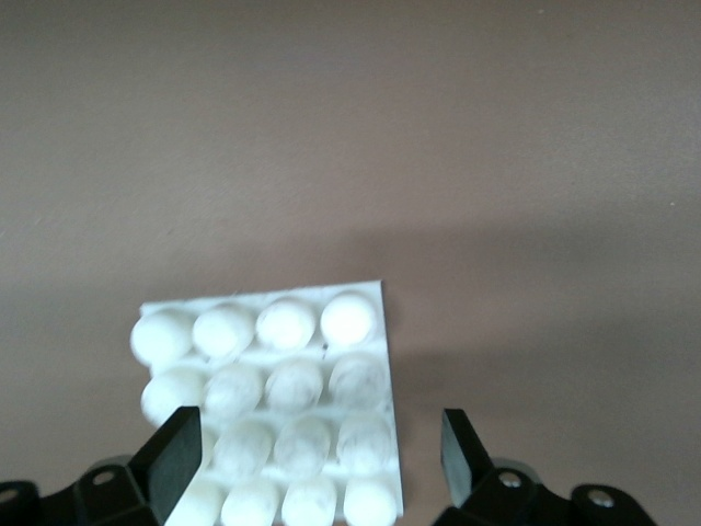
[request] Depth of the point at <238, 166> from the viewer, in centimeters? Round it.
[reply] The depth is 22cm.
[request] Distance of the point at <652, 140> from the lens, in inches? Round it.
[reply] Looks like 8in.
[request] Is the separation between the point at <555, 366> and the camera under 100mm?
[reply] No
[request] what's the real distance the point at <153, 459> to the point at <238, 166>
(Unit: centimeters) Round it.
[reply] 15cm
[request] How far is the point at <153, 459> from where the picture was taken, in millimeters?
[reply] It's roughly 116mm from the lens.
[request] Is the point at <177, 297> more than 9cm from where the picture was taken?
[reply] Yes
